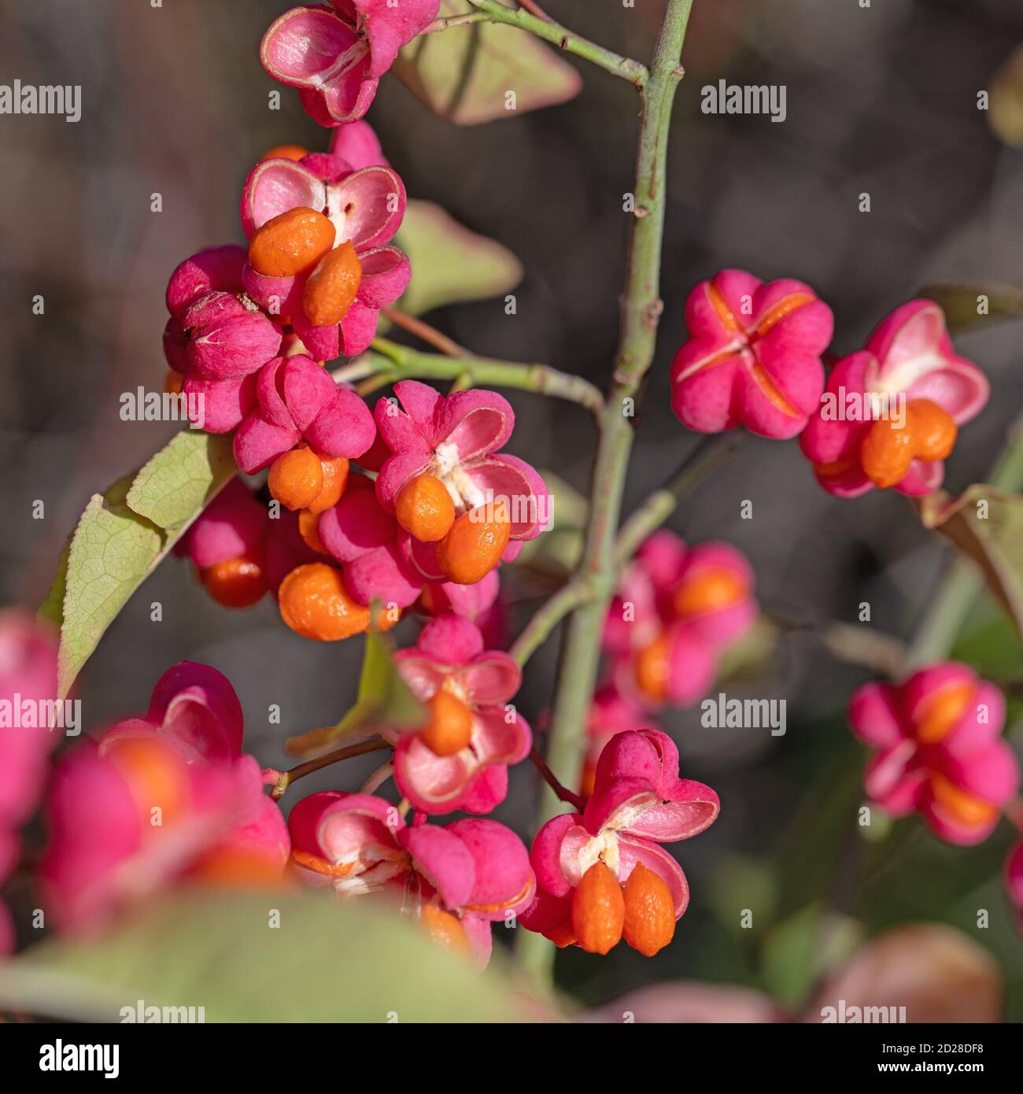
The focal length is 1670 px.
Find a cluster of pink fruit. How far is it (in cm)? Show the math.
Position in the image: (326, 423)
Endpoints: (260, 161), (397, 616)
Span in pixels = √((397 - 260)² + (616 - 161)²) = 475 px
True span ≈ 4.1 cm
Depth = focal length · true span / span in pixels = 1670 · 4.1 / 475 = 14.4 cm
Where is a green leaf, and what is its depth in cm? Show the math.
Position in the image: (129, 539)
Endpoints: (59, 690), (208, 434)
Span in pixels = √((208 - 59)² + (690 - 434)²) = 296 px
True span ≈ 2.6 cm
Depth = focal length · true span / span in pixels = 1670 · 2.6 / 296 = 14.7 cm
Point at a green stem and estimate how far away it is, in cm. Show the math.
Position in the image: (468, 373)
Endpoints: (337, 369), (597, 389)
Span in pixels = √((597 - 337)² + (389 - 369)²) = 261 px
True span ≈ 2.4 cm
Depth = focal length · true span / span in pixels = 1670 · 2.4 / 261 = 15.4 cm
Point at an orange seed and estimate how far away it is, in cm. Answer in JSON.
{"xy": [597, 911], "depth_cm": 13.6}
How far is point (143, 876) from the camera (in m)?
0.12
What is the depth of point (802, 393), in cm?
15.4
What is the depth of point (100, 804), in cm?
11.3
